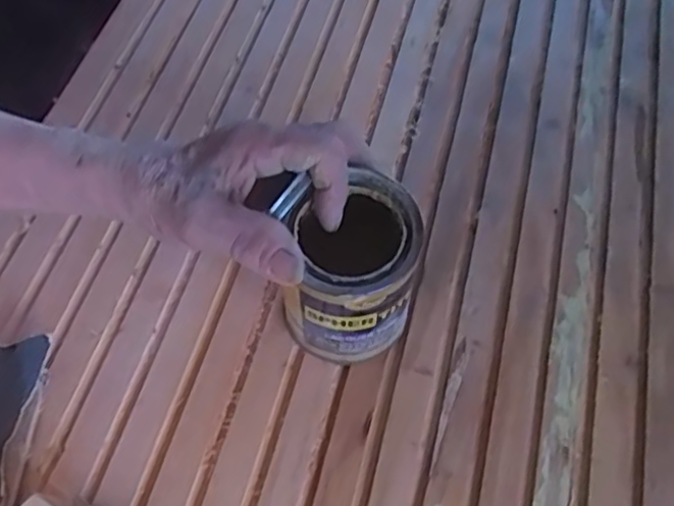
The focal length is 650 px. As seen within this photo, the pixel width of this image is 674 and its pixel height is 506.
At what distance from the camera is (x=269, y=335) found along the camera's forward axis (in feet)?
1.47

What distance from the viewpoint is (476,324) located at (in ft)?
1.46

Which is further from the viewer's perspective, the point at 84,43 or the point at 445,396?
the point at 84,43

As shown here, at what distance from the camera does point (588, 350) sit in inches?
17.27

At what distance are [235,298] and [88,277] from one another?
0.360 feet

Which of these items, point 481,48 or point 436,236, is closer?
point 436,236

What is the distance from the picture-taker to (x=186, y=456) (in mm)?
410

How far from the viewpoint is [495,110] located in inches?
22.01

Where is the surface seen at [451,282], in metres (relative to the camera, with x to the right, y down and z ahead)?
(0.080, 0.020, 0.456)

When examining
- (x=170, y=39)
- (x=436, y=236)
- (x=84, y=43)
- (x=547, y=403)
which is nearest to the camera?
(x=547, y=403)

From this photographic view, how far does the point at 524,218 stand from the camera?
0.49 meters

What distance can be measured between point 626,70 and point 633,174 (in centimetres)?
12.1

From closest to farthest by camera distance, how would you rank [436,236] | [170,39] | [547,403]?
[547,403], [436,236], [170,39]

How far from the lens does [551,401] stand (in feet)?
1.39

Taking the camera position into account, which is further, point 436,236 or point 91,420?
point 436,236

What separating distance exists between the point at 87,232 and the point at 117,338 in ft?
0.28

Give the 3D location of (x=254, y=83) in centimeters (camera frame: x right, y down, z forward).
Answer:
(-7.2, -14.8, 56.8)

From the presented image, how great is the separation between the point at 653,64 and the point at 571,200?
17.5 cm

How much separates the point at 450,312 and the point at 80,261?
0.27 meters

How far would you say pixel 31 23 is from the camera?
1.64 m

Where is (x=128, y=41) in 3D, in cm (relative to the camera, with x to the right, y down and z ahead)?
(-18.6, -18.9, 58.3)

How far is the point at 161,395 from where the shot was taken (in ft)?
1.44

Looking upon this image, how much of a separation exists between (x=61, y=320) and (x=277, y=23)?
328 millimetres
